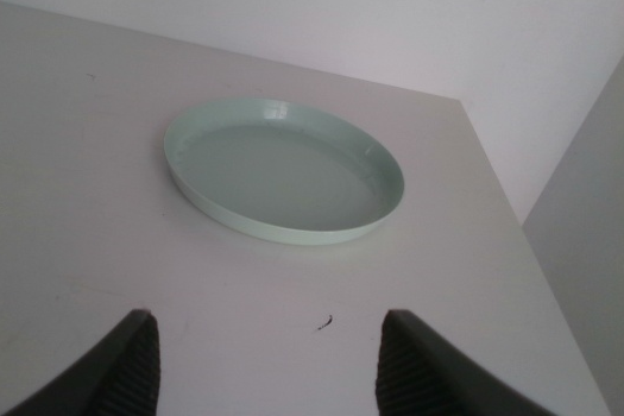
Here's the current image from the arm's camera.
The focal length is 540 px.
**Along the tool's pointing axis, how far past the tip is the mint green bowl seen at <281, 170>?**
The mint green bowl seen at <281, 170> is 30.8 cm ahead.

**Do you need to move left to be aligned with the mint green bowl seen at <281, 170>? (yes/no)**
no

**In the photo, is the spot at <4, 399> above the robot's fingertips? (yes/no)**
No.

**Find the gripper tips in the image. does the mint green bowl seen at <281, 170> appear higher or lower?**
The mint green bowl seen at <281, 170> is higher in the image.

